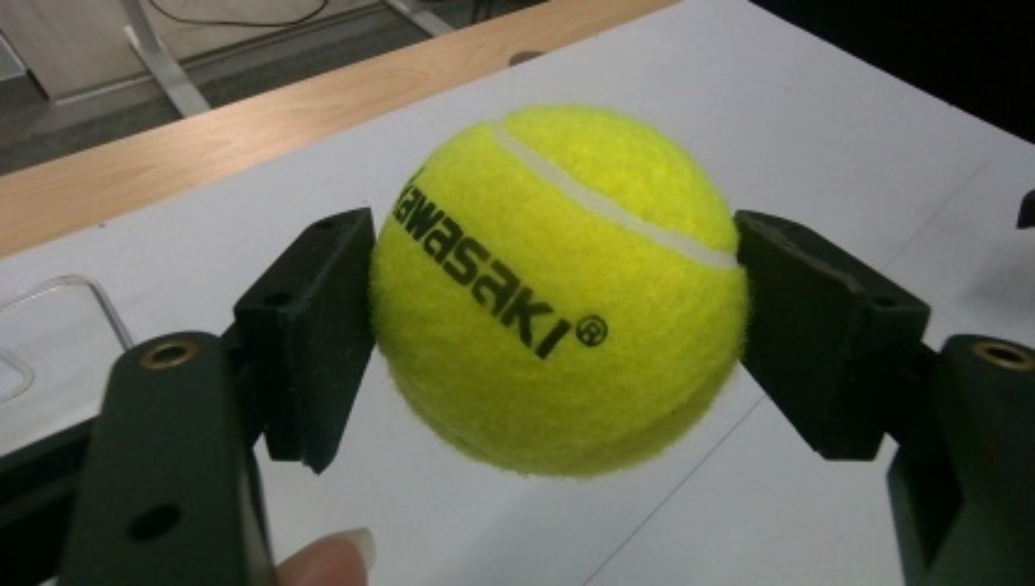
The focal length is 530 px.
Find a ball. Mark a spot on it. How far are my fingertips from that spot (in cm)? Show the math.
Where the fingertips would meet: at (540, 270), depth: about 10.8 cm
Ball: at (560, 286), depth: about 8.2 cm
Ahead = object depth - fingertip depth = 8.2 - 10.8 = -2.6 cm
Right of the fingertips: about 0.2 cm
Down from the fingertips: about 0.4 cm
Total distance = sqrt(ahead^2 + right^2 + down^2) = sqrt((-2.6)^2 + 0.2^2 + 0.4^2) = 2.6 cm
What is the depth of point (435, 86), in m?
0.439
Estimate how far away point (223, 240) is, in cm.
29.2
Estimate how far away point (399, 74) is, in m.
0.445
